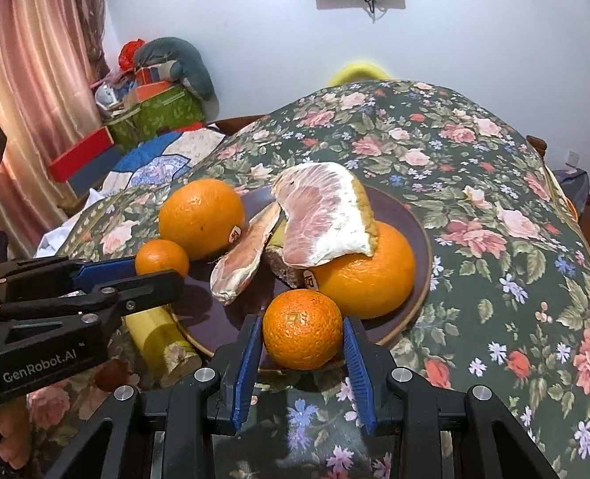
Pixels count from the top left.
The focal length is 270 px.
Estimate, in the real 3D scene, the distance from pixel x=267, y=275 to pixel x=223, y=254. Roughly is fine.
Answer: Approximately 4 cm
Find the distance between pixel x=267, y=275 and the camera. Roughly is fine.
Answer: Approximately 19 cm
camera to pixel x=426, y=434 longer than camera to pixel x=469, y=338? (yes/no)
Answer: No
